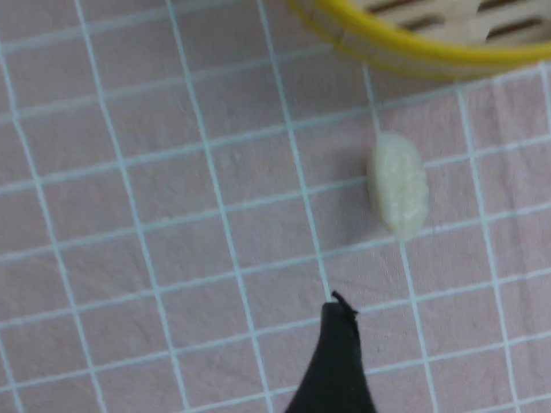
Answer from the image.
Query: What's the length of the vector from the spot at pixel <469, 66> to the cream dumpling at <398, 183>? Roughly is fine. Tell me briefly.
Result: Around 79 mm, point to point.
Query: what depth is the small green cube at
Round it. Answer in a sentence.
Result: I can't tell, because I don't see any small green cube.
